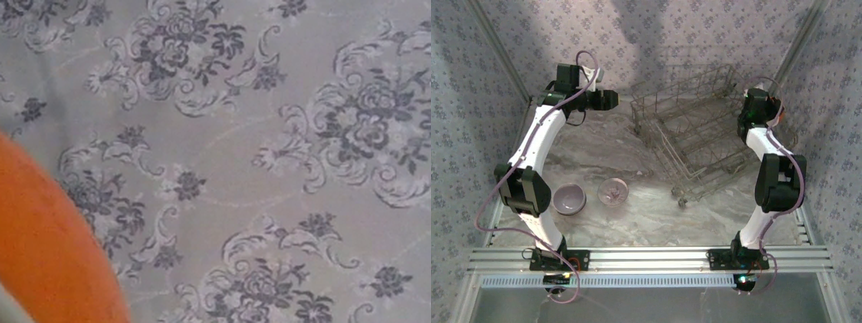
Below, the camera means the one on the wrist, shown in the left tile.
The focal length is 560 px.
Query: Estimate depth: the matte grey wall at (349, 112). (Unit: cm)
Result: From the lens, the matte grey wall at (349, 112) is about 22.9 cm away.
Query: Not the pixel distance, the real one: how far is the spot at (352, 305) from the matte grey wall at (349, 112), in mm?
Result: The matte grey wall at (349, 112) lies at a distance from the spot at (352, 305) of about 74 mm.
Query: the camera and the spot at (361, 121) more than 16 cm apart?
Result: yes
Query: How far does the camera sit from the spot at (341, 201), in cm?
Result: The spot at (341, 201) sits 22.9 cm from the camera.
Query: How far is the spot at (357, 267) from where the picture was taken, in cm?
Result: From the lens, the spot at (357, 267) is about 22.7 cm away.
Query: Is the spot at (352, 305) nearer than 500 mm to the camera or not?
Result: yes
